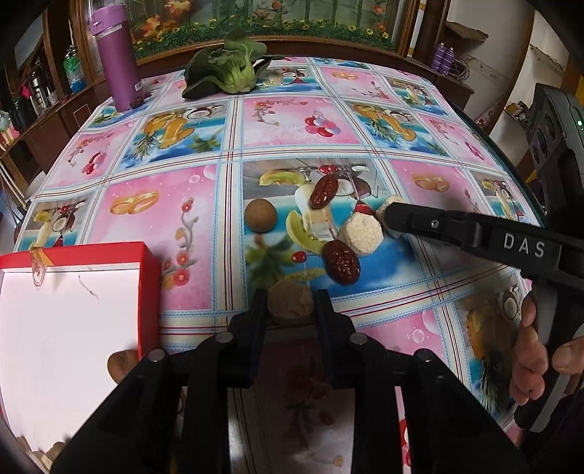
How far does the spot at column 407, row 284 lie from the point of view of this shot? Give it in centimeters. That's 13.9 cm.
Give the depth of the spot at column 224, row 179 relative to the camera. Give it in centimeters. It's about 17.7 cm away.
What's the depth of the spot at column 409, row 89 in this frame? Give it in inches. Depth: 13.9 in.
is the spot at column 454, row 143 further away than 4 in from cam yes
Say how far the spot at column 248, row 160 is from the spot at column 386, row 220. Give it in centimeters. Around 12.7 cm, point to point.
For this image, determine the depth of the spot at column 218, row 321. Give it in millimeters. It's about 120 mm away.
